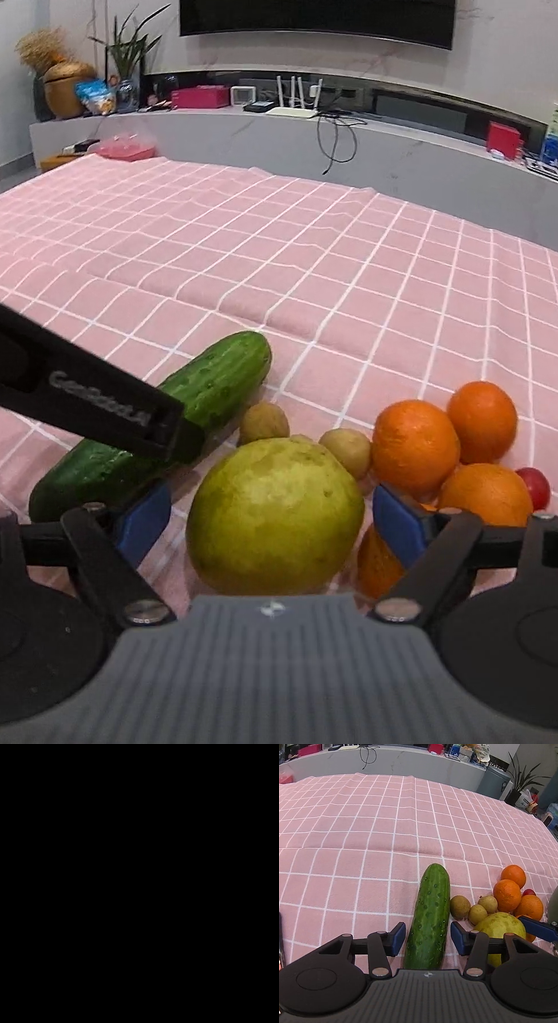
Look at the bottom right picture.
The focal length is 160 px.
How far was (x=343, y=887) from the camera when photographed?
19.0 cm

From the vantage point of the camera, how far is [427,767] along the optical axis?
1.238 metres

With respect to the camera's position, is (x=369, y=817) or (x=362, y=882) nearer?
(x=362, y=882)

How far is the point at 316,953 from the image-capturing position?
0.064m

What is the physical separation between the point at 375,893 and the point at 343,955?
129 millimetres

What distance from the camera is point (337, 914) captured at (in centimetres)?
17.0

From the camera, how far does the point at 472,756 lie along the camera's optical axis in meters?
1.250

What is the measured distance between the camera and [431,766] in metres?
1.225

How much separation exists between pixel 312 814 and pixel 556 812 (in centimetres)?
253.5

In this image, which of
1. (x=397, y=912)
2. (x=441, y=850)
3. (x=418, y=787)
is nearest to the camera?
(x=397, y=912)

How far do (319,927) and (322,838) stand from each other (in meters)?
0.152

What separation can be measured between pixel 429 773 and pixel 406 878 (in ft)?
4.989

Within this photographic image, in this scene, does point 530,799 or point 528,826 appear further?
point 530,799

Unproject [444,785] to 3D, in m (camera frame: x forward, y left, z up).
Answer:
(0.430, -0.078, 0.309)

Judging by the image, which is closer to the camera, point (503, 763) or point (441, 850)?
point (441, 850)

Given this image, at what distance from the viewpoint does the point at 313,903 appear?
0.170 m

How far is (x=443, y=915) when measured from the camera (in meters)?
0.154

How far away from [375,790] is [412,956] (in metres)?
0.374

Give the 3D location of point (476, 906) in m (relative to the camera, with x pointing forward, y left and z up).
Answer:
(0.186, -0.071, -0.028)

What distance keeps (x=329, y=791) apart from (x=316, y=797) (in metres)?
0.042

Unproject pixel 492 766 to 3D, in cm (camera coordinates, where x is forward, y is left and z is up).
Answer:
(111.2, -69.3, 113.7)

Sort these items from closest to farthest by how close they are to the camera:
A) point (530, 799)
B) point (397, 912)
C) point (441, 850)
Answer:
1. point (397, 912)
2. point (441, 850)
3. point (530, 799)

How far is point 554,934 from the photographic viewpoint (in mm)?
118
